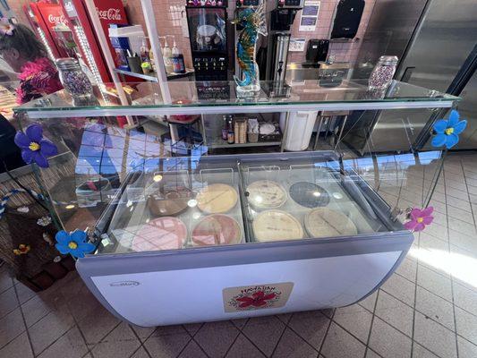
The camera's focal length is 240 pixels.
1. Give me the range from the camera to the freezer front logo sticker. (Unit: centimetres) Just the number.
97.0
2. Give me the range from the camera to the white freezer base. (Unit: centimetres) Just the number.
86.7
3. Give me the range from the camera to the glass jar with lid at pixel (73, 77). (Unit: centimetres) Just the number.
75.4
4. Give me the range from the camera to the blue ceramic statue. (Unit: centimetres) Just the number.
81.1
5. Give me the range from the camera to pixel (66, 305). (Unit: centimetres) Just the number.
124.6
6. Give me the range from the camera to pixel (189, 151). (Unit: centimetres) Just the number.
118.8
